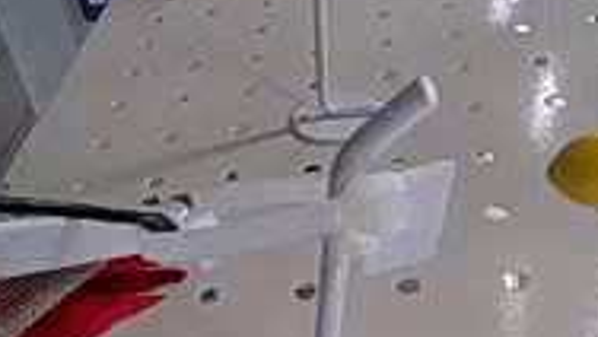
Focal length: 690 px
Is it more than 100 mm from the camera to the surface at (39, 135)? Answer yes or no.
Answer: Yes
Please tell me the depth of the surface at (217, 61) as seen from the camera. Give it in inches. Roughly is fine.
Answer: Approx. 13 in
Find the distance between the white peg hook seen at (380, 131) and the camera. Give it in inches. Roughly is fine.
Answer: Approx. 4 in
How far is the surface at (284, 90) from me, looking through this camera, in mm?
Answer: Approx. 292 mm
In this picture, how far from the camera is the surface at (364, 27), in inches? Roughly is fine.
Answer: Approx. 13 in
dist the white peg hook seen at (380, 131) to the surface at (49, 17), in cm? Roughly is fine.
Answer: Approx. 275 cm
